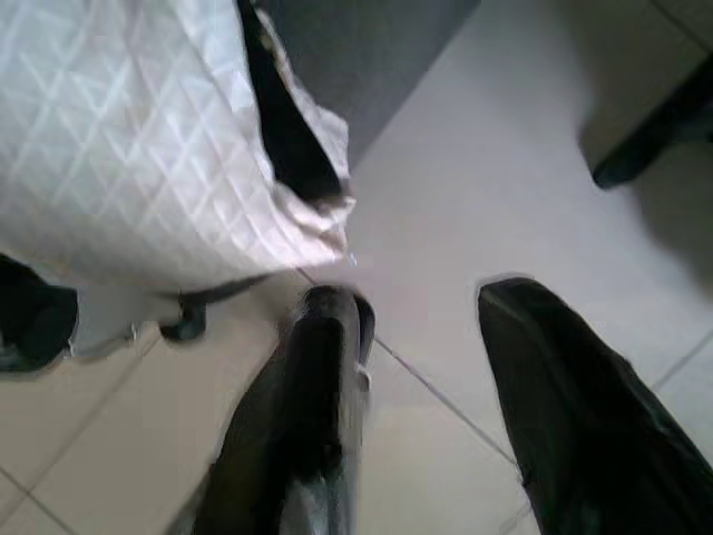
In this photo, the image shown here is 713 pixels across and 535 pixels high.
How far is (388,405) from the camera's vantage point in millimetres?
655

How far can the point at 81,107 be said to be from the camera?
6.03 inches

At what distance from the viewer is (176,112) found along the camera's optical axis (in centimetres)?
16.1

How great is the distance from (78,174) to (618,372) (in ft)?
0.592

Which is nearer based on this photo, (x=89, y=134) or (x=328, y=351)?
(x=328, y=351)

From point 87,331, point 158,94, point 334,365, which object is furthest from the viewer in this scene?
point 87,331

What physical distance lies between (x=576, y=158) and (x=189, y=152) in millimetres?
575

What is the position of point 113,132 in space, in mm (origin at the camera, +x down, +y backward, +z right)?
(-46, -159, -87)

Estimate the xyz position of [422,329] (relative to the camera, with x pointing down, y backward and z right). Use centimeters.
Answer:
(9.7, -65.3, 9.5)

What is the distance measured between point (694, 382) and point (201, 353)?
0.715 m

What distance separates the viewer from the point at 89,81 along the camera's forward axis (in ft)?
0.490

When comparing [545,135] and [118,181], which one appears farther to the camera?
[545,135]

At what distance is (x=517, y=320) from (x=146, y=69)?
0.473 ft

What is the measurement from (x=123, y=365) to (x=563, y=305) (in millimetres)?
741

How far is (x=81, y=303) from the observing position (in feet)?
1.296

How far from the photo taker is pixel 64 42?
5.63 inches

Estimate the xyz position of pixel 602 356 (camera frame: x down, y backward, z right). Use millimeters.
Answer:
(14, -68, 37)

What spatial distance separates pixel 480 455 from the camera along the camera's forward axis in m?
0.653

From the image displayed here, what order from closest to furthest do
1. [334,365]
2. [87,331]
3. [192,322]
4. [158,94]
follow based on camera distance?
1. [334,365]
2. [158,94]
3. [87,331]
4. [192,322]

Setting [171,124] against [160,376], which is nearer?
[171,124]

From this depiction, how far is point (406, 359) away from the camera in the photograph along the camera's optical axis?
66.1cm

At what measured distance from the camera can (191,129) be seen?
16.5 cm

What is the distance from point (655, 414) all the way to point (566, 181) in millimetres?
613
